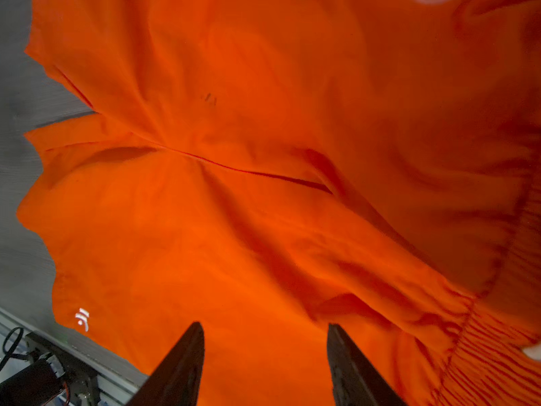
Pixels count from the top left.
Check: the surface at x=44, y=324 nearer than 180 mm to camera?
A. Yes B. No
B.
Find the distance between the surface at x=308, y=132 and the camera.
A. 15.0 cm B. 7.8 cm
A.
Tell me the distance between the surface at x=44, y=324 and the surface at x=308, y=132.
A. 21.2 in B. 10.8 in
A.
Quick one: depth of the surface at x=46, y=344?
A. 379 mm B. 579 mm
A.
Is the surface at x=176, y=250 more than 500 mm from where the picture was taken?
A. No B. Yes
A.
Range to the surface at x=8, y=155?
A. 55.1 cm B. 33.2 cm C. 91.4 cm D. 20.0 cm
B.
